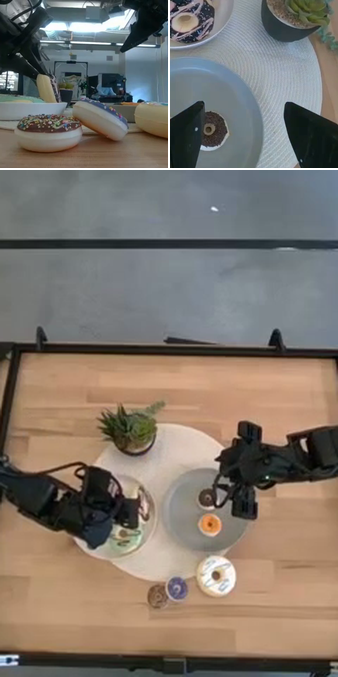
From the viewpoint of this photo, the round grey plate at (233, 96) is 26.4 cm away.
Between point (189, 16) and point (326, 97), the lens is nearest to point (189, 16).
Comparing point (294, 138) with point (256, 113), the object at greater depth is point (256, 113).
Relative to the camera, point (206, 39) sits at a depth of 26.8 cm.
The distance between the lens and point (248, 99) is 26.0 cm.
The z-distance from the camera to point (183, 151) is 7.3 cm.
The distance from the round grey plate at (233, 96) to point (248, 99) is 2.2 cm.
